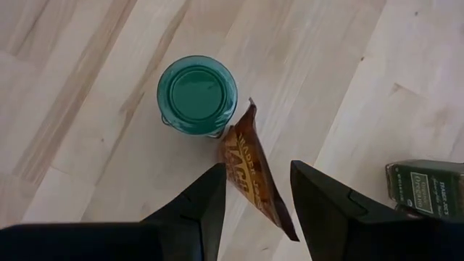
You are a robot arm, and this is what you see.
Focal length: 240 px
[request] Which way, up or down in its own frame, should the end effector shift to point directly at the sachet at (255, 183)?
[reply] down
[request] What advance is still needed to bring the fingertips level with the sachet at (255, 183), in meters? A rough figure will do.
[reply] approx. 0.02 m
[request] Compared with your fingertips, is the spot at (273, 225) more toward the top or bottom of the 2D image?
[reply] bottom
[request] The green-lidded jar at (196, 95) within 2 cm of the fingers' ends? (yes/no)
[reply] no
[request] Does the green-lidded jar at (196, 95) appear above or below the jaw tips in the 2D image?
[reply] above
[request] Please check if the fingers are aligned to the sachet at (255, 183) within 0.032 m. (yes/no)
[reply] yes
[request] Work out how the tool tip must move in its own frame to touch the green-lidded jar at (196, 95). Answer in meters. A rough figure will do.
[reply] left 0.03 m, up 0.03 m and forward 0.03 m
